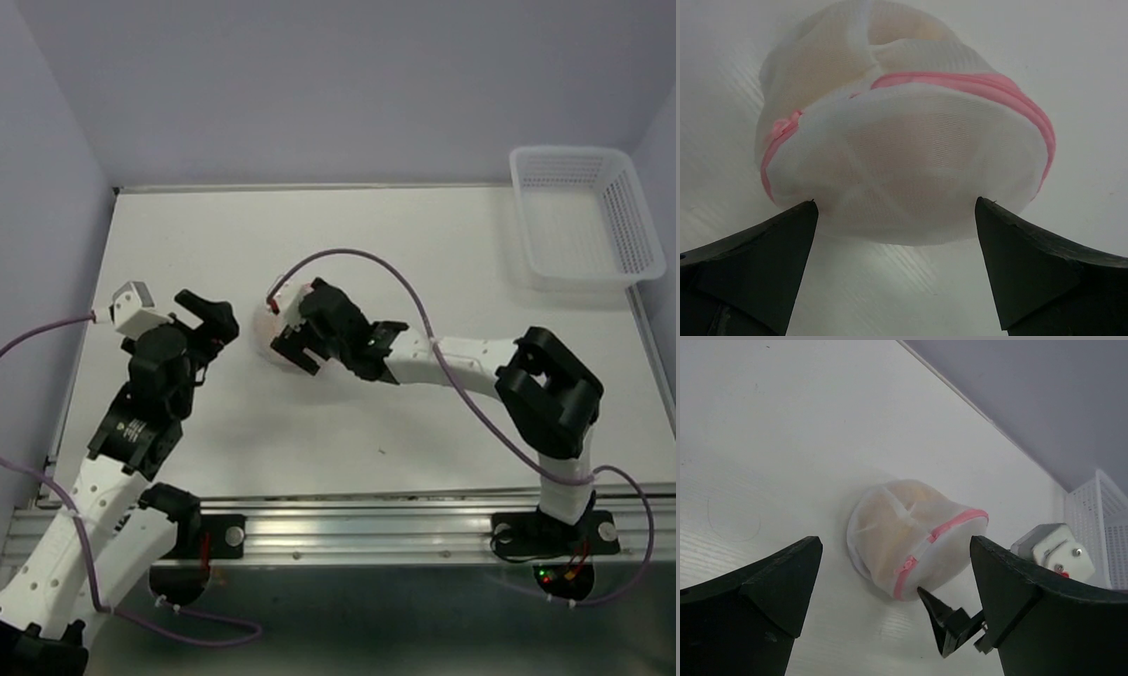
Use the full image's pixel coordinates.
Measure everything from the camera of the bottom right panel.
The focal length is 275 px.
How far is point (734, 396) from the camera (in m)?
0.323
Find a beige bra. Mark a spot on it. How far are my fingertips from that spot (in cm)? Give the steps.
Where the fingertips would meet: pixel (895, 542), depth ≈ 14.9 cm
Beige bra: pixel (886, 522), depth ≈ 33.0 cm
Forward = object depth - fingertip depth = 33.0 - 14.9 = 18.1 cm
Right of the fingertips ≈ -1.7 cm
Down from the fingertips ≈ -0.4 cm
Total distance = √(forward² + right² + down²) = √(18.1² + (-1.7)² + (-0.4)²) = 18.2 cm
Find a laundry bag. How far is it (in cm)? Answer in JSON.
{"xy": [911, 540], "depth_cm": 30.8}
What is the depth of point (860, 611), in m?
0.343
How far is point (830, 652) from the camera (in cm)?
31.1
